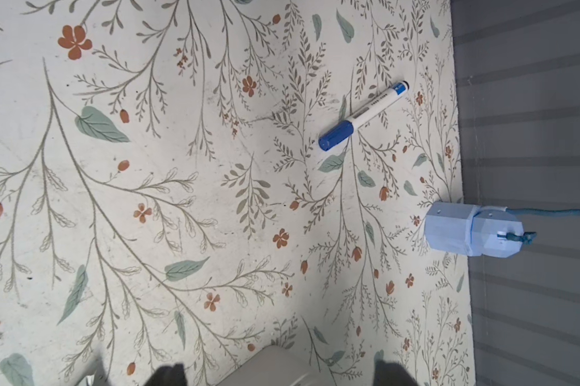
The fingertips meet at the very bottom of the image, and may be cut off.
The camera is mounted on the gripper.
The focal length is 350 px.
> How should I move, left or right, to get my gripper in line with the blue marker at pixel (339, 134)?
right
> Distance the end effector must still advance to draw level with the blue marker at pixel (339, 134)? (in inches)
about 10.1in
